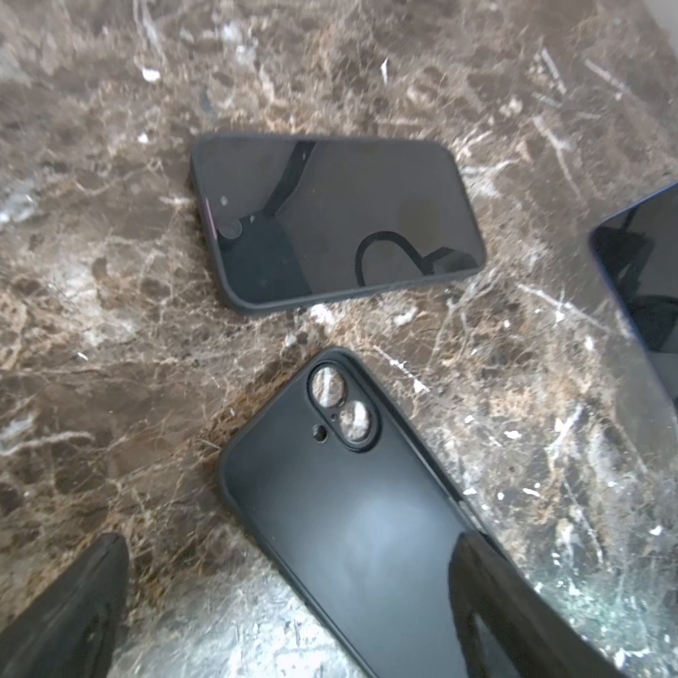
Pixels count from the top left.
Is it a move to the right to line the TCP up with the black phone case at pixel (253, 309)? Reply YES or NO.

NO

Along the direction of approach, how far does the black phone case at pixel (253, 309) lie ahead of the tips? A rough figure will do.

3 in

